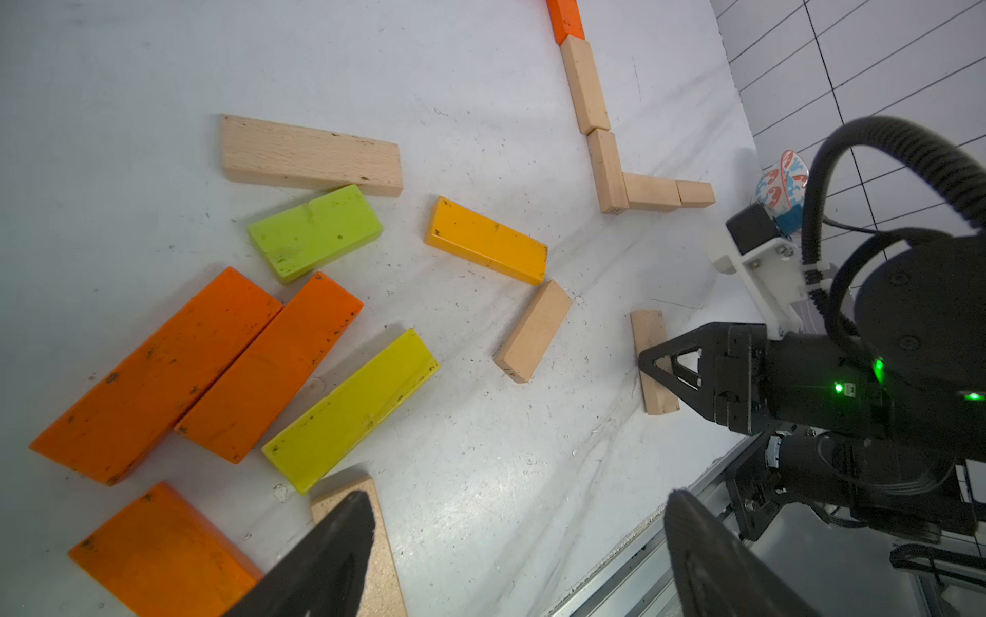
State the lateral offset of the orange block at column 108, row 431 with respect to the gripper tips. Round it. left: 16cm
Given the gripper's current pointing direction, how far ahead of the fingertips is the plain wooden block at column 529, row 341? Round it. 15cm
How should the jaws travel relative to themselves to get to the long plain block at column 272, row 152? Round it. left: 13cm, then up: 7cm, then forward: 14cm
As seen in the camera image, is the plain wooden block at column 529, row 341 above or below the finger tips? above
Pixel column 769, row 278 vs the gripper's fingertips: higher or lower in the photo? higher
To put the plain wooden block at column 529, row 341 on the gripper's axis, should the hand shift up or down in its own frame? down
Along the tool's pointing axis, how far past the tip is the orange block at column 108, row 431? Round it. 4cm
